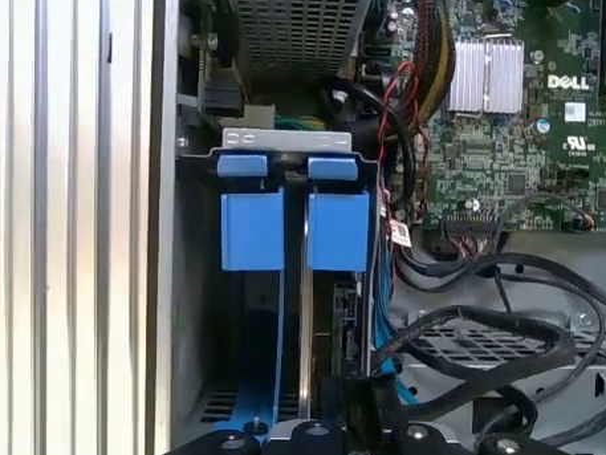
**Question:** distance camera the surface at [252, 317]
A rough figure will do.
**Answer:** The depth is 32 cm.

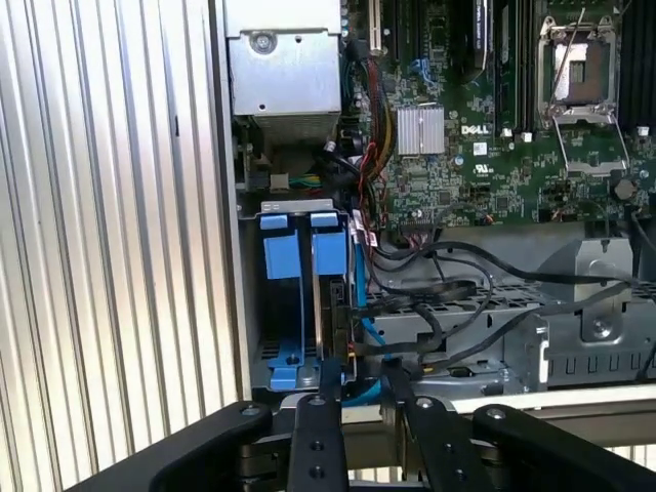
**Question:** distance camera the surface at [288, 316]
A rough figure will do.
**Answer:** The depth is 37 cm.

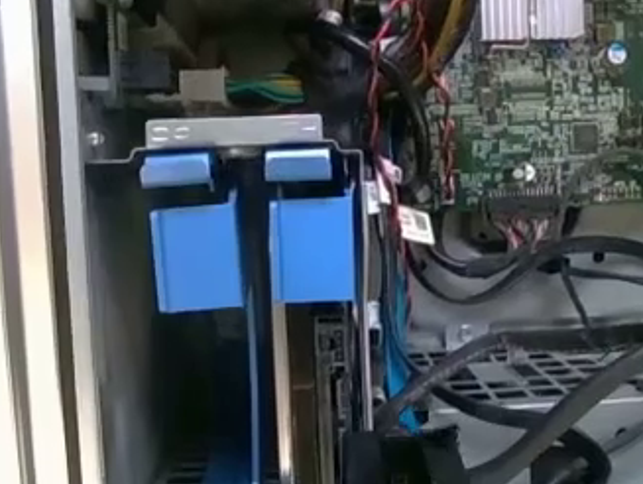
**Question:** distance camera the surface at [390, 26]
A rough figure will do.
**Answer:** The depth is 29 cm.

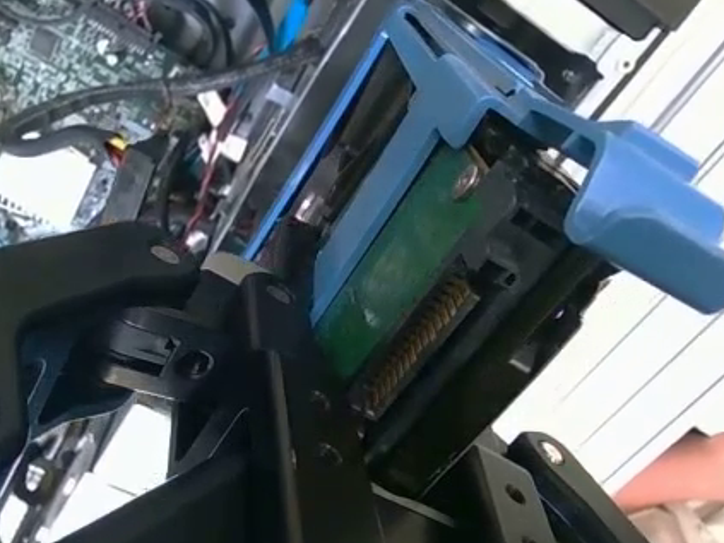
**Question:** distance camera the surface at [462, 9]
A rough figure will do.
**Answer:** The depth is 20 cm.

